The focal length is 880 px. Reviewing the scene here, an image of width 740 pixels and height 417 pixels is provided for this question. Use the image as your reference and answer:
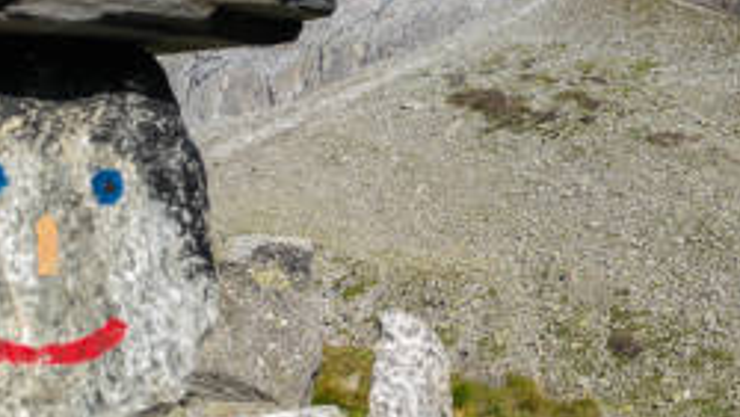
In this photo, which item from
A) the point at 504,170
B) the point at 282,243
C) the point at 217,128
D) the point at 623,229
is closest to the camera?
the point at 282,243

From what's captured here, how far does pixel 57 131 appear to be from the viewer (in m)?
12.0

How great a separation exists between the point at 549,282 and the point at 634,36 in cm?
4007

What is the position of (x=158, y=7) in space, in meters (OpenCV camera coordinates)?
(-2.51, -2.44, 10.67)

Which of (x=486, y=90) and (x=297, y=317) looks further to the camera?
(x=486, y=90)

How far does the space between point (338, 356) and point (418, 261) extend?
1665 centimetres

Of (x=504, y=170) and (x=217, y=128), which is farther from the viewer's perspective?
(x=217, y=128)

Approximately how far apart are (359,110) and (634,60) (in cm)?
2058

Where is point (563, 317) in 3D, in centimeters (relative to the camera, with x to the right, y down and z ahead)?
(685, 379, 3075)

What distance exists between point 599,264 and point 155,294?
2533cm

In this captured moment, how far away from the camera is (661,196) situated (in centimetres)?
4031

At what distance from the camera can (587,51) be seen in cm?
6665

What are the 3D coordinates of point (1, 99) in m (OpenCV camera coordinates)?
(-4.80, -1.49, 12.09)

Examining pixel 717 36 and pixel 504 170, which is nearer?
pixel 504 170

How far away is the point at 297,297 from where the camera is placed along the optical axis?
16162mm

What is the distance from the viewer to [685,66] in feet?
194

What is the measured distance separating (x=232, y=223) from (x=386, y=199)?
25.6 ft

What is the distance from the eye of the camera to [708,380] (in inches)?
1016

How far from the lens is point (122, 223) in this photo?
12.0 meters

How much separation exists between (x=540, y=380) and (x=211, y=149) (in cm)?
3949

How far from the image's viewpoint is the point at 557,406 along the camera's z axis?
872 inches

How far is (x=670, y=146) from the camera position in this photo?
152 ft

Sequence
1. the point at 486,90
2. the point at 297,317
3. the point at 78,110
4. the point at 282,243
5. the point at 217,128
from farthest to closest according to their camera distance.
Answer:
the point at 217,128 → the point at 486,90 → the point at 282,243 → the point at 297,317 → the point at 78,110
